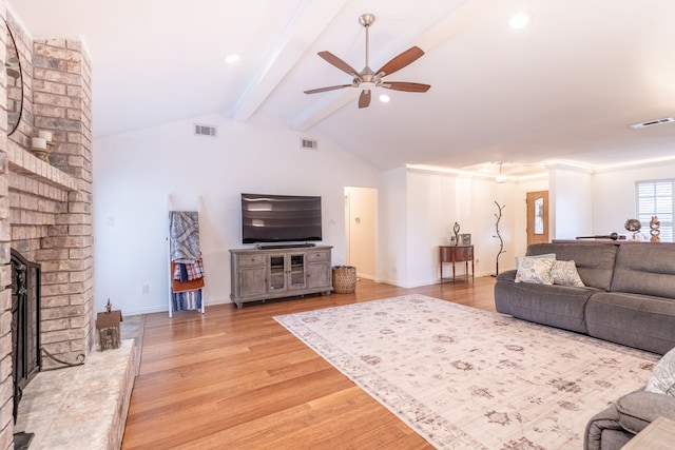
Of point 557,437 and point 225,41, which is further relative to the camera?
point 225,41

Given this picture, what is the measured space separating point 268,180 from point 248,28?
3037 mm

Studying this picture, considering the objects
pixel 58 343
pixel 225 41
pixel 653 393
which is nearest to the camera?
pixel 653 393

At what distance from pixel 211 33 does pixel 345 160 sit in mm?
3884

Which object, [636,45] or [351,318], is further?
[351,318]

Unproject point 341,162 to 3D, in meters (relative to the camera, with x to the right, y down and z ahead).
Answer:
(0.07, -1.17, 6.22)

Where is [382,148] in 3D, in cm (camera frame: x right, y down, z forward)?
(78, -135, 578)

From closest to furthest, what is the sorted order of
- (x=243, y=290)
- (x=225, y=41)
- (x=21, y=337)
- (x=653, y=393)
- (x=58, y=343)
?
(x=653, y=393)
(x=21, y=337)
(x=58, y=343)
(x=225, y=41)
(x=243, y=290)

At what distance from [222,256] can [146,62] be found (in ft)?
9.82

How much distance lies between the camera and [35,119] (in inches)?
83.1

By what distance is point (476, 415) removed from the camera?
6.78 ft

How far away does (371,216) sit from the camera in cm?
704

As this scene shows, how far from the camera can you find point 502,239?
7.80 m

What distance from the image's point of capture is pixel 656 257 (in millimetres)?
3350

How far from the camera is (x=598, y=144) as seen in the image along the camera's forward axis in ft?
16.6

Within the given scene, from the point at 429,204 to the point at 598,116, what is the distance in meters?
3.02

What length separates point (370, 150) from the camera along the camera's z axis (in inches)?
236

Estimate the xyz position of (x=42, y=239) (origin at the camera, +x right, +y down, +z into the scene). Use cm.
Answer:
(-191, 10, 214)

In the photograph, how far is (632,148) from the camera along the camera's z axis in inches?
205

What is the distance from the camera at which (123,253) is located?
450cm

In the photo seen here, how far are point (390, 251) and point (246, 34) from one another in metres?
4.75

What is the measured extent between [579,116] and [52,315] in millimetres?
5457
